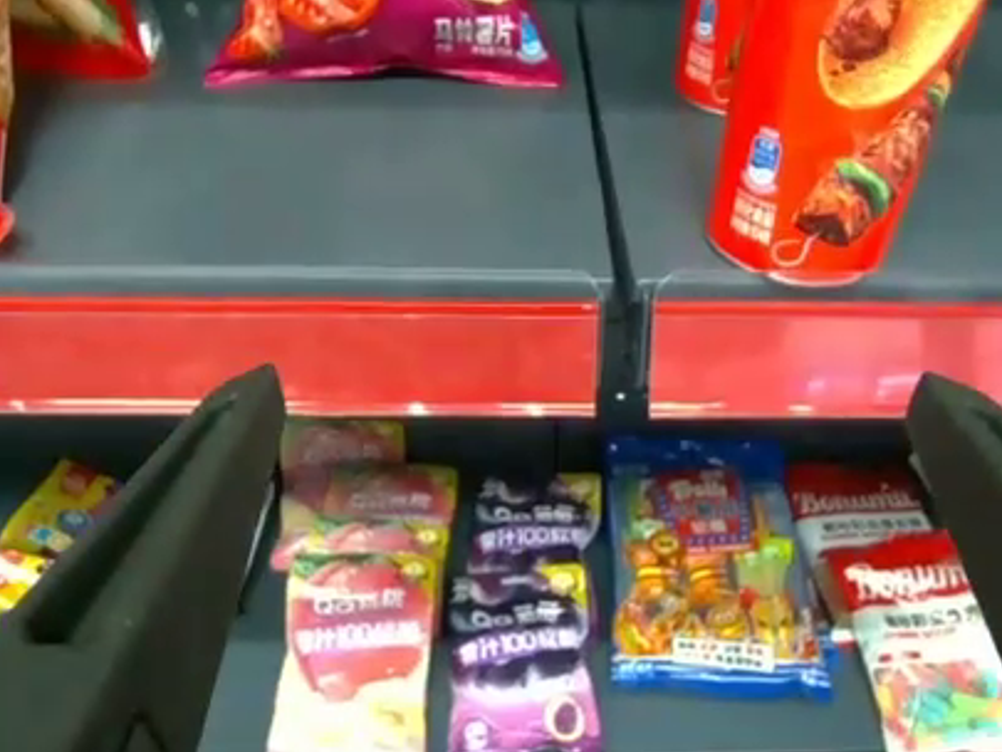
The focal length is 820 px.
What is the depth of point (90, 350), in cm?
27.0
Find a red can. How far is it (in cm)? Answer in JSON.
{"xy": [825, 112], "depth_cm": 23.6}
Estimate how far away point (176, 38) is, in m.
0.406
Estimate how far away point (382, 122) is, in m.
0.353
